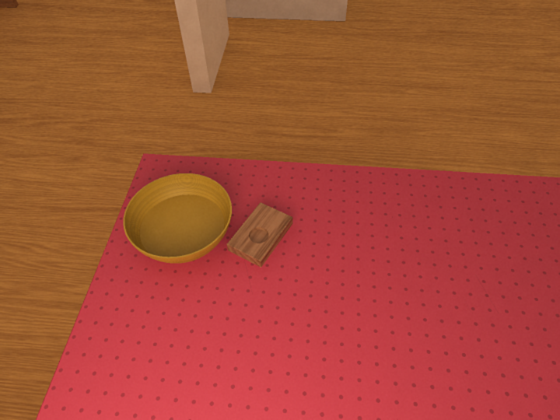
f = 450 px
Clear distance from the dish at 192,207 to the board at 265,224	10mm
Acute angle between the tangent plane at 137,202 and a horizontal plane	74°
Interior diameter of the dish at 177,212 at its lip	144mm
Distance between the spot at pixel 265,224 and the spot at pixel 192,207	119mm
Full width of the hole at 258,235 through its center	27mm
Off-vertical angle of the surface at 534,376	90°
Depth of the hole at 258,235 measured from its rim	6mm
